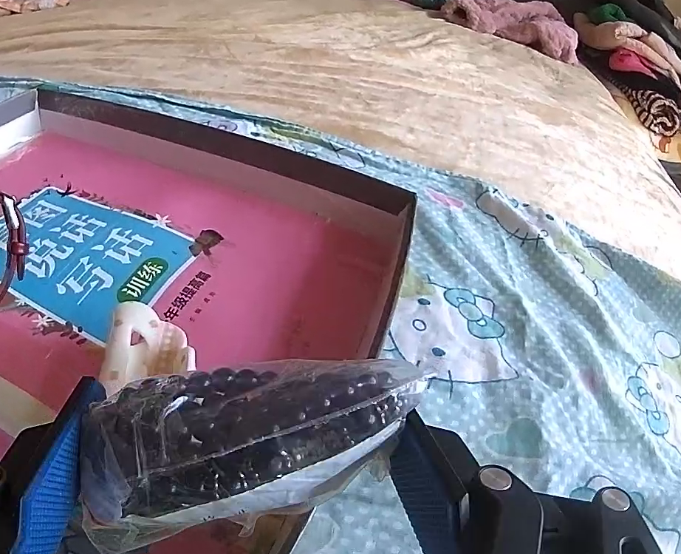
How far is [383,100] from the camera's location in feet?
1.568

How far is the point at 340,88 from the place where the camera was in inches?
18.67

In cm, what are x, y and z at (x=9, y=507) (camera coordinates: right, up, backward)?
(-5.3, -4.0, -5.4)

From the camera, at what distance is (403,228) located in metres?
0.247

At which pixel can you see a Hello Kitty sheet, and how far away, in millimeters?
(576, 377), 225 millimeters

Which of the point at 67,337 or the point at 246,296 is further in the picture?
the point at 246,296

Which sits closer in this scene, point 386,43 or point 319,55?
point 319,55

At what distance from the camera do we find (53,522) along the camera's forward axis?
6.4 cm

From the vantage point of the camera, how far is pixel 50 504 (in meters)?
0.063

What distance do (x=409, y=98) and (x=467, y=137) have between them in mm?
92

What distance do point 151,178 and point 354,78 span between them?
12.91 inches

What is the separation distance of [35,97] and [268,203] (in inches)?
8.38

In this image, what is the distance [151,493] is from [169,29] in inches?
26.51

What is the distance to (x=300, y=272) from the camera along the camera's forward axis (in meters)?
0.238

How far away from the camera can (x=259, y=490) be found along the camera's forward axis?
83mm

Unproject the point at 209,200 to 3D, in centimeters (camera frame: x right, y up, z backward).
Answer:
(-7.9, 4.7, -26.7)

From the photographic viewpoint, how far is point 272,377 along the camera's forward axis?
98 mm

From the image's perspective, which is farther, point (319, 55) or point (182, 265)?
point (319, 55)
